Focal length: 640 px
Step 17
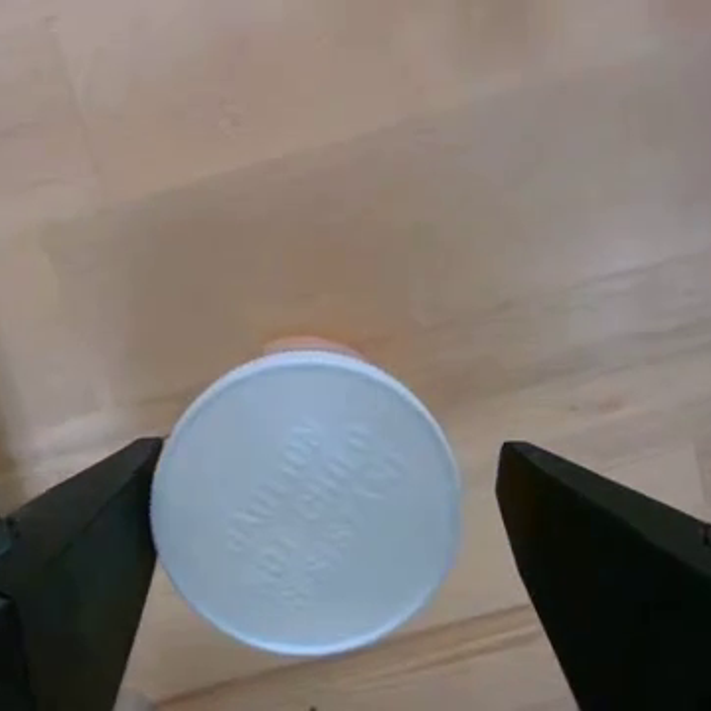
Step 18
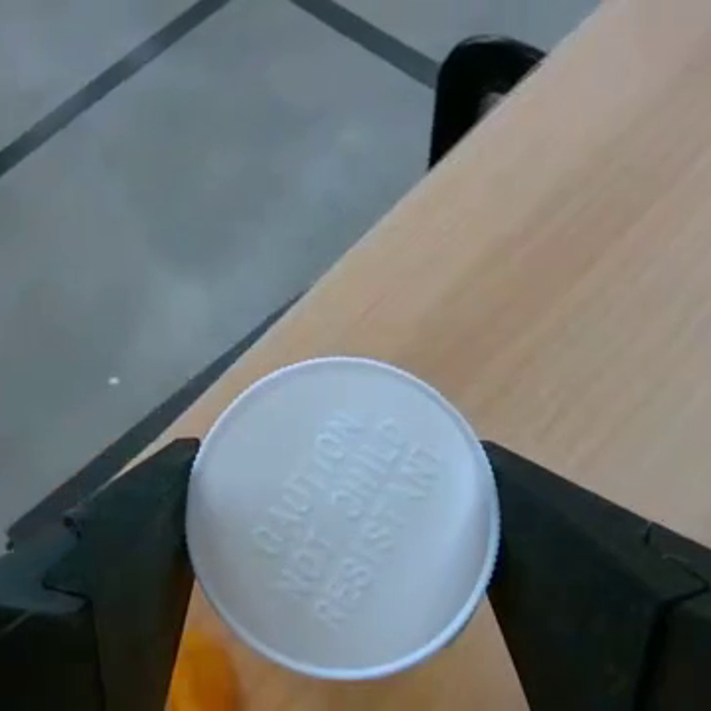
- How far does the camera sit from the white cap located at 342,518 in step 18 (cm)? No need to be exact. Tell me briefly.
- Estimated at 9 cm.
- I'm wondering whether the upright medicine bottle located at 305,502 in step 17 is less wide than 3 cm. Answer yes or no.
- No
